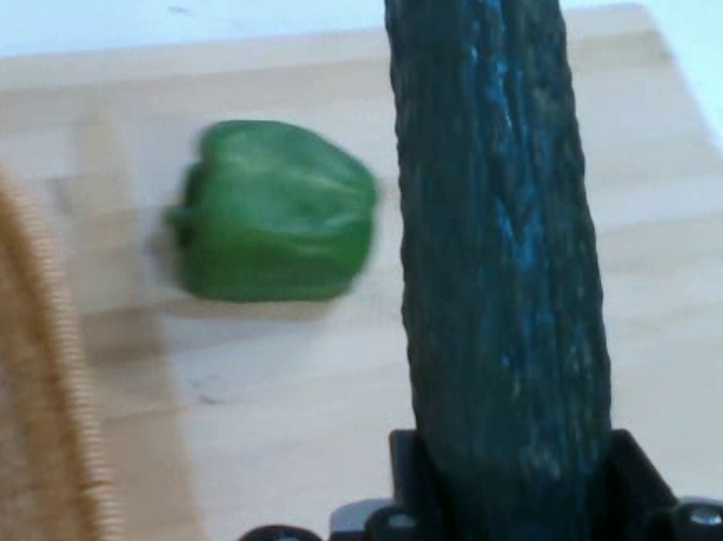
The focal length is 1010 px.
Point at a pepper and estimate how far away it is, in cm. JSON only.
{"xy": [271, 221], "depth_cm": 39.0}
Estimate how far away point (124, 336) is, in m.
0.425
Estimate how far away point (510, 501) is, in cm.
15.6
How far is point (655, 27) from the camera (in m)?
0.579
